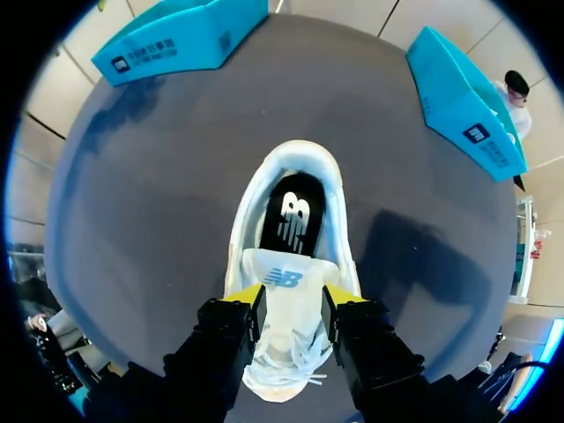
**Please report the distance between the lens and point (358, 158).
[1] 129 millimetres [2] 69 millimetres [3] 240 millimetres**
[3] 240 millimetres

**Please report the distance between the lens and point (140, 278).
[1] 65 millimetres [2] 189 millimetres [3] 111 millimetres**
[2] 189 millimetres

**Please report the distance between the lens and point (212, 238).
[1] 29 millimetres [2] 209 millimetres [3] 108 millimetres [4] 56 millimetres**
[2] 209 millimetres

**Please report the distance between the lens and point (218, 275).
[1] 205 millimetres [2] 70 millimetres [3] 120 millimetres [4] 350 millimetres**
[1] 205 millimetres

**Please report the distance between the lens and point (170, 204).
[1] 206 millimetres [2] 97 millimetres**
[1] 206 millimetres

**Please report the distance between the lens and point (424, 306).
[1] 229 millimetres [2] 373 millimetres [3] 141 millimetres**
[1] 229 millimetres

